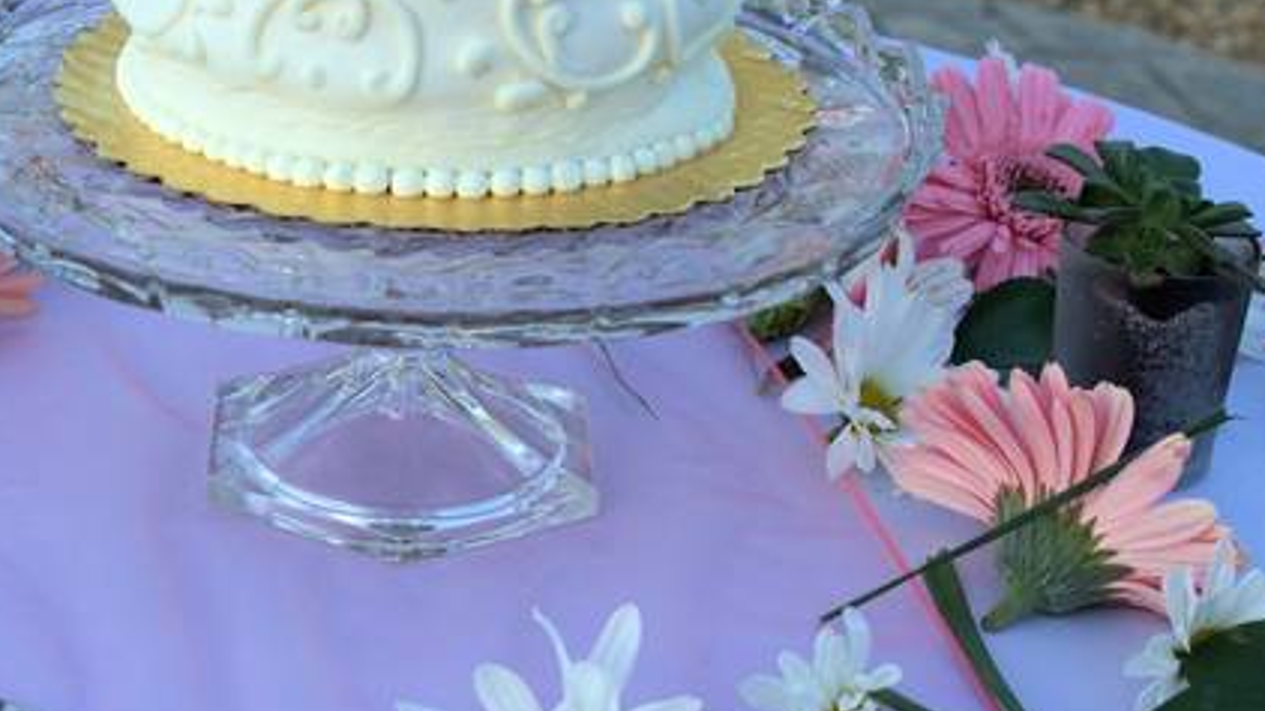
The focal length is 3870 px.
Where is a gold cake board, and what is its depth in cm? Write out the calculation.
Location: (529, 211)
Endpoints: (61, 115), (780, 163)
Apparent span = sqrt((780 - 61)**2 + (163 - 115)**2) = 721 px
Real span ~ 20.0 cm
Distance = focal length * real span / apparent span = 3870 * 20.0 / 721 = 107.4 cm
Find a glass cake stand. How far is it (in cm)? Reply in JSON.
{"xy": [409, 286], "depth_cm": 97.4}
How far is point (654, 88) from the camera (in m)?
1.067
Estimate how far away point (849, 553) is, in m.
1.041
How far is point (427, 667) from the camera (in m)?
0.988
